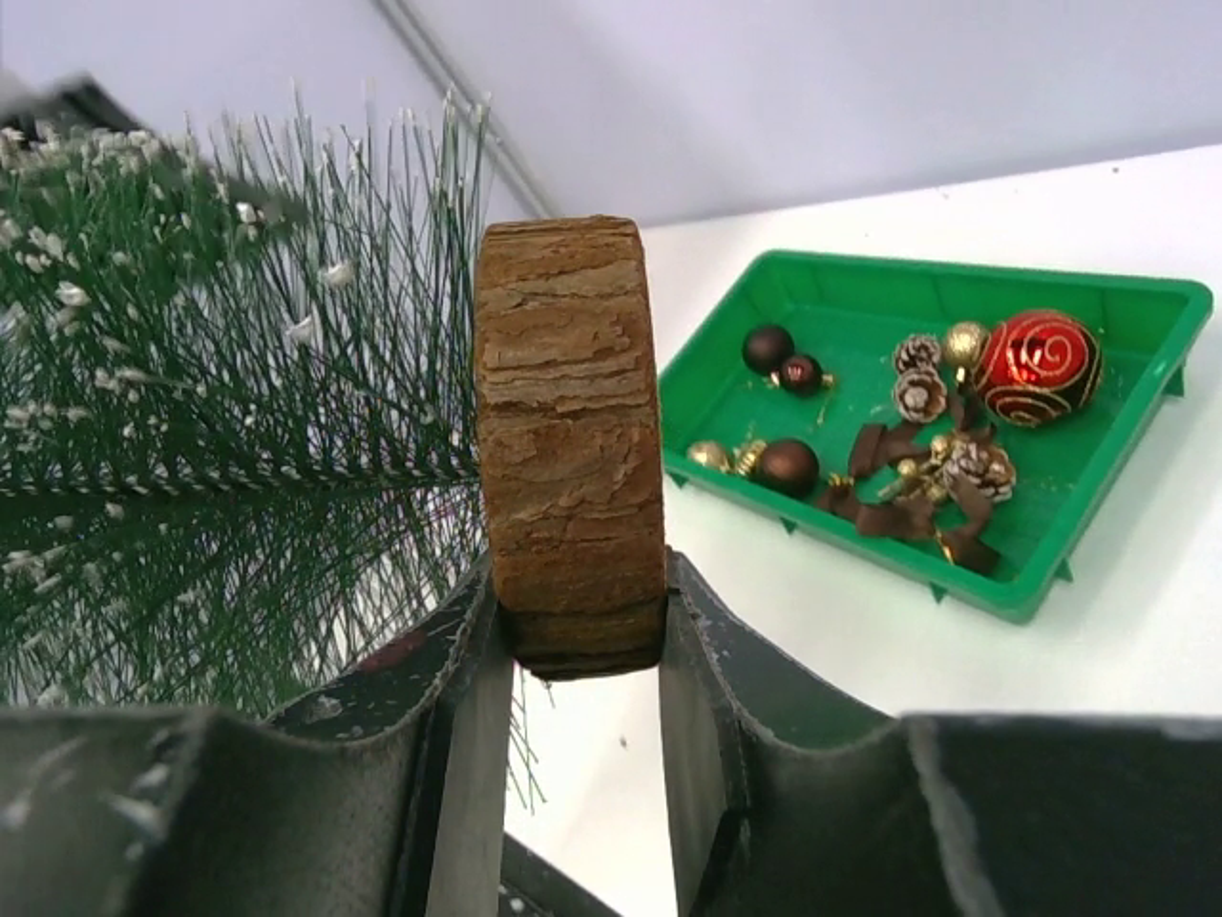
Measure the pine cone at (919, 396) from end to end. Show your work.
True size ≈ 4.0 cm
Opposite edges: (919, 369), (919, 423)
Apparent size = 423 − 369 = 54 px
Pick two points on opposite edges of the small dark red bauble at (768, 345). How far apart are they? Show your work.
True size ≈ 4.7 cm
Opposite edges: (748, 366), (786, 328)
Apparent size = √((786 − 748)² + (366 − 328)²) = 54 px
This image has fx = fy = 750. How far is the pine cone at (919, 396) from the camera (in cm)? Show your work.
Distance = focal length × true size ÷ apparent size = 750 × 4.0 ÷ 54 = 55.6 cm
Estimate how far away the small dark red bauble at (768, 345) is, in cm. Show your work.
Distance = focal length × true size ÷ apparent size = 750 × 4.7 ÷ 54 = 65.3 cm
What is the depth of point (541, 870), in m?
0.518
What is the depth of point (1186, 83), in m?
0.576
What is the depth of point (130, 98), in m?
0.734
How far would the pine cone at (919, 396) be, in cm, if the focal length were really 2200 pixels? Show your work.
Distance = focal length × true size ÷ apparent size = 2200 × 4.0 ÷ 54 = 163.0 cm
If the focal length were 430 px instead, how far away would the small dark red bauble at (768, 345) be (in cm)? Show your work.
Distance = focal length × true size ÷ apparent size = 430 × 4.7 ÷ 54 = 37.4 cm
